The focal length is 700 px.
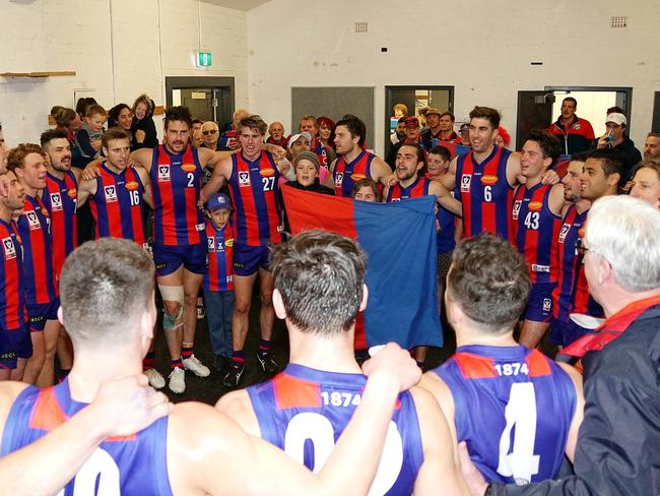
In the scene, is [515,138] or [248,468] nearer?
[248,468]

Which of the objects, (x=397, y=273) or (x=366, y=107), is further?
(x=366, y=107)

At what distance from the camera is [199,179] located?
19.5 ft

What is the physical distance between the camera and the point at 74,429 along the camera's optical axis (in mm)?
1489

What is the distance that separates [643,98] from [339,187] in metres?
7.01

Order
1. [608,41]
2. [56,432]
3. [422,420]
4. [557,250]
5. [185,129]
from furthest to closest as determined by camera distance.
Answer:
[608,41], [185,129], [557,250], [422,420], [56,432]

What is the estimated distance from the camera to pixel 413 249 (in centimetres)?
531

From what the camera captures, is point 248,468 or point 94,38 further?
point 94,38

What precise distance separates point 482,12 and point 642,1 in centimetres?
247

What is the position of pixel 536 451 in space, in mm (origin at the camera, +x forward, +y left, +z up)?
(2104, -619, -610)

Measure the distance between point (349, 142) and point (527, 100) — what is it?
6.34 metres

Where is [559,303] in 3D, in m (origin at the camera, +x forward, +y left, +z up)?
(4.84, -1.59, -0.38)

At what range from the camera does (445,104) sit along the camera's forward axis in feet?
43.1

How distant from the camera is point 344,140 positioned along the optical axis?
257 inches

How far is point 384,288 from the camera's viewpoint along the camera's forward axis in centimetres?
534

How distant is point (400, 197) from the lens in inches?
236

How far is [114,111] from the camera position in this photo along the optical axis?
825 cm

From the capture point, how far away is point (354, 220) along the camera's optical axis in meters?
5.41

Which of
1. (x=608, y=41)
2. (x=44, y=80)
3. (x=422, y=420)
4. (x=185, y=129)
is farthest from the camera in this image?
(x=608, y=41)

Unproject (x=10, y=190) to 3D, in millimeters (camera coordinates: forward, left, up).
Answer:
(4223, 1921, 345)

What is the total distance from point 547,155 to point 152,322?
4432mm

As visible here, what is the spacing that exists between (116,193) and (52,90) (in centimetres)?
345

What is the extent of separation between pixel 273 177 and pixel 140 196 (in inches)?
43.4
